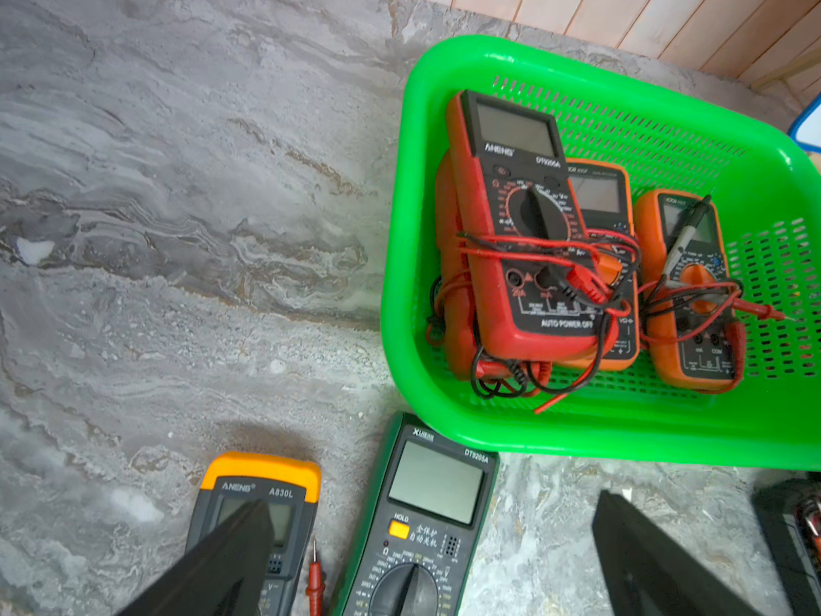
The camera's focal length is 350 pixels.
(1) how far forward along the gripper's pointing direction is the basket at <642, 436> relative to the finger tips
(Unit: inches)
Solution: 3
(2) How far should you strafe to line up with the basket at <642, 436> in inches?
Solution: 5 right
